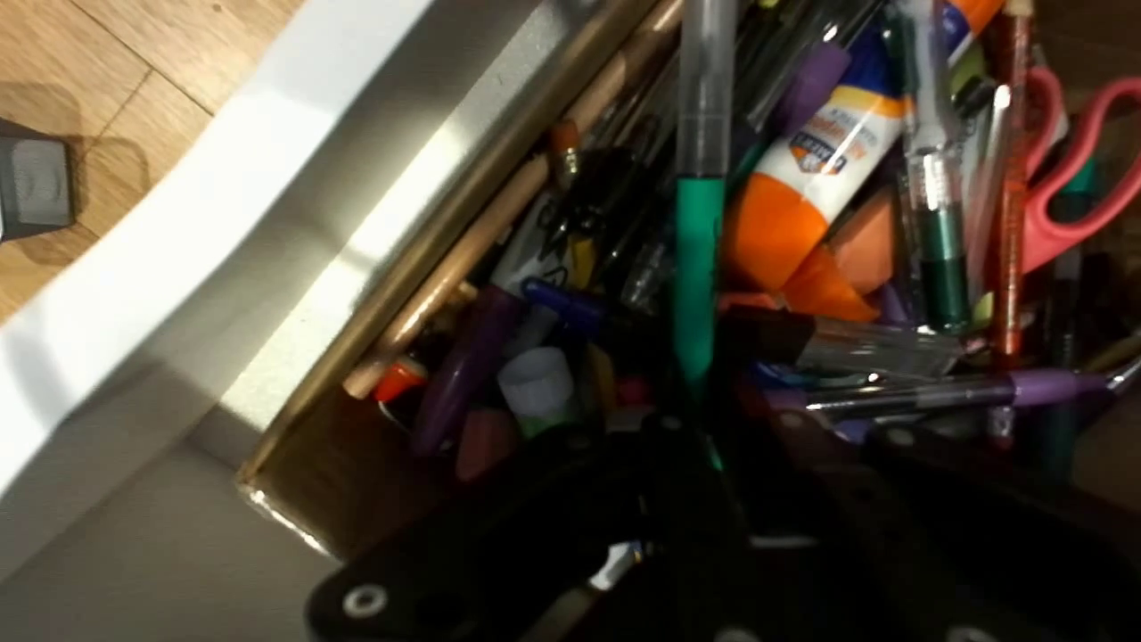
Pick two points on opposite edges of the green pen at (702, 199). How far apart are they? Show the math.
Physical span ≈ 1.0 cm
Opposite edges: (677, 198), (723, 200)
Apparent span = √((723 − 677)² + (200 − 198)²) = 46 px
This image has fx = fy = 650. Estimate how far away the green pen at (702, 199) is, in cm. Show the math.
Depth = focal length × physical span / apparent span = 650 × 1.0 / 46 = 14.1 cm
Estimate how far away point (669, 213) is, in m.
0.167
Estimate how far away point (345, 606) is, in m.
0.083
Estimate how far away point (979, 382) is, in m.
0.187
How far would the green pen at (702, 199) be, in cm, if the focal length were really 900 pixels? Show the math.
Depth = focal length × physical span / apparent span = 900 × 1.0 / 46 = 19.6 cm
